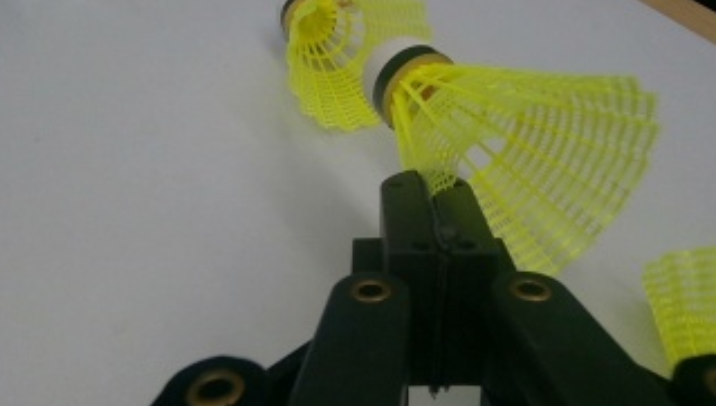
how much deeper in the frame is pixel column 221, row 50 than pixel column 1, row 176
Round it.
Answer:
Around 6cm.
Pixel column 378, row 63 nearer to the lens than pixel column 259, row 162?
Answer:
Yes.
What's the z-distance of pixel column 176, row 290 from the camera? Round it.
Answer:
Around 16cm.
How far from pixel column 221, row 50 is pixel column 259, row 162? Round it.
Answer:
Around 8cm.
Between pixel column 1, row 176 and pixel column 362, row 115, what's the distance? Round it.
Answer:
Around 14cm.
